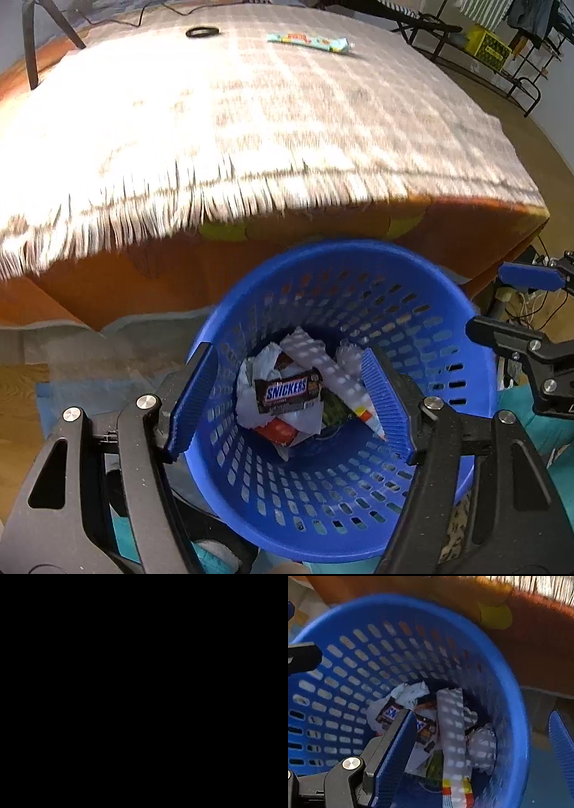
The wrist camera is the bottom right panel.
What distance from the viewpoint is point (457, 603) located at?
179 mm

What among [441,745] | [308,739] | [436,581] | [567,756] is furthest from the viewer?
[441,745]

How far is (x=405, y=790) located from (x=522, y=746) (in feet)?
0.962

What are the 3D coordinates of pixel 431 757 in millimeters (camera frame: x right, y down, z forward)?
(-2, 95, 357)

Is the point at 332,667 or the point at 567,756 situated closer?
the point at 567,756

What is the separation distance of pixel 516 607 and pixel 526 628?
0.023 metres

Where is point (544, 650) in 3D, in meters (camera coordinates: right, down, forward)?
(0.086, -0.030, 0.176)

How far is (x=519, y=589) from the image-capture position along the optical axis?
0.133 m

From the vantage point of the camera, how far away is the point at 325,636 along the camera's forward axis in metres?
0.243

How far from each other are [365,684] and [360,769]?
0.902ft

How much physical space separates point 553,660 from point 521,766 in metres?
0.089

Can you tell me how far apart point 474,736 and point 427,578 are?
0.811 feet

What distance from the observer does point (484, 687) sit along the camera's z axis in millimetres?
258

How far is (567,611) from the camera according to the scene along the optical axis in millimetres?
124

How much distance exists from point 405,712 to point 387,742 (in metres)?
0.022

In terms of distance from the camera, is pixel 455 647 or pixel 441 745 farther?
pixel 441 745

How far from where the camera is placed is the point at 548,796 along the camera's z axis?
0.362 meters

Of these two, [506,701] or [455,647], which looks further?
[455,647]

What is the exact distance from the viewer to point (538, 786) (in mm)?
370

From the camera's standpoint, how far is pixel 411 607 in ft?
0.677

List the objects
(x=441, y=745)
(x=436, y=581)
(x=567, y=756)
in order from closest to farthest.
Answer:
(x=567, y=756) → (x=436, y=581) → (x=441, y=745)

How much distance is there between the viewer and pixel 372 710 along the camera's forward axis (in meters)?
0.370

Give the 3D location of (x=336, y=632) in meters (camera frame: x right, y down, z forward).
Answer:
(-0.100, -0.057, 0.243)
